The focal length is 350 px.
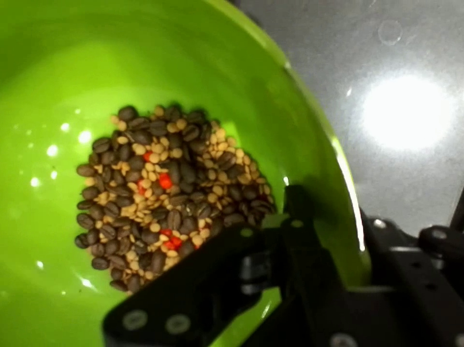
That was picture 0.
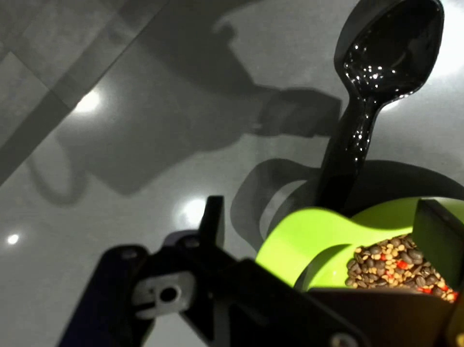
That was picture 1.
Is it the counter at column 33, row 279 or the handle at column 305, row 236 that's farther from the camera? The counter.
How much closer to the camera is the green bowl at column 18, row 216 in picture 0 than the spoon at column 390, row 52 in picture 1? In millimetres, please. 31 mm.
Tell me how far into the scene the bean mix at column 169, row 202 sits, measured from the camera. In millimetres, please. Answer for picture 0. Roughly 198 mm.
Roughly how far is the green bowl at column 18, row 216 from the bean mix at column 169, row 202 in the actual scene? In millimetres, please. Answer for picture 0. Roughly 76 mm.
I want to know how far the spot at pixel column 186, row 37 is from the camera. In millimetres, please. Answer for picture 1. Roughly 269 mm.
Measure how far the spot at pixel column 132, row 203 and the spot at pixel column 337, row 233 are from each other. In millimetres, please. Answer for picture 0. Roughly 116 mm.
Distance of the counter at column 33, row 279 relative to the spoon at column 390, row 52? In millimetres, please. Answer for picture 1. Roughly 421 mm.
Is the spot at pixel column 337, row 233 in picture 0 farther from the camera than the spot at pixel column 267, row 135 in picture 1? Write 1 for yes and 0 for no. 0
